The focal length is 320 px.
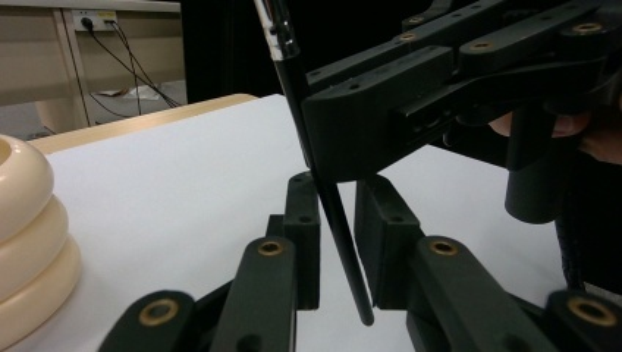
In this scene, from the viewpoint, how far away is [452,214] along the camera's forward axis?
1.156 feet

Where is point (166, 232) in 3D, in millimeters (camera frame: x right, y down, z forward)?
(-124, 48, 274)

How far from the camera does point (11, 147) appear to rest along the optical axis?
17.3cm

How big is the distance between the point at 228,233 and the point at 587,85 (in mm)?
260

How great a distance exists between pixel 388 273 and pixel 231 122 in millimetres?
461

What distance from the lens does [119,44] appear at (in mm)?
1481

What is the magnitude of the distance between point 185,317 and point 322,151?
0.150 ft

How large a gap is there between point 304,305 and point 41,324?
20.4 centimetres

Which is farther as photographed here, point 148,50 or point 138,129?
point 148,50

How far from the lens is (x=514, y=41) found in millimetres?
80

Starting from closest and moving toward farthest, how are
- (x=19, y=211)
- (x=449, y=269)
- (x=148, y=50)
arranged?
1. (x=449, y=269)
2. (x=19, y=211)
3. (x=148, y=50)

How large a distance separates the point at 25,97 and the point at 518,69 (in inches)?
68.94

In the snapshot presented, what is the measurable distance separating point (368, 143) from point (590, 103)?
0.191 feet

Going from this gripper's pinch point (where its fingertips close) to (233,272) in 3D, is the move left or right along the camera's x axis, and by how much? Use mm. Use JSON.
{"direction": "left", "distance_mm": 69}

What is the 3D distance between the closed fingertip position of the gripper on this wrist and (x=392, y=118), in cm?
4.2

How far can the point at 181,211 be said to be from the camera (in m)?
0.300

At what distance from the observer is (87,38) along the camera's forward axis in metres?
1.370

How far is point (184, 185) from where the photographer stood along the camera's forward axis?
33.7 cm

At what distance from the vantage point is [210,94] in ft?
4.878

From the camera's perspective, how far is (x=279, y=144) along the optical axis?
0.454 m

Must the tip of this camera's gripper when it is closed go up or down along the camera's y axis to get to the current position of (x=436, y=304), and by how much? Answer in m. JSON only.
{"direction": "down", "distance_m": 0.017}

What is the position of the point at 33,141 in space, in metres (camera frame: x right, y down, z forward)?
(-0.368, -0.046, 0.418)

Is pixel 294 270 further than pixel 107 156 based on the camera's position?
No

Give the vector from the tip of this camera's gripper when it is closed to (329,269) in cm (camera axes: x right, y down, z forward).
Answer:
(0.5, 6.9, 14.7)

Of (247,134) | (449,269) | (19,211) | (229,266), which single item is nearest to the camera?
(449,269)

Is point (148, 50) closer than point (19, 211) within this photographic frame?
No

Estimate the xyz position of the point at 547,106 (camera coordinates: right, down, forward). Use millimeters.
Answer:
(64, -19, 85)
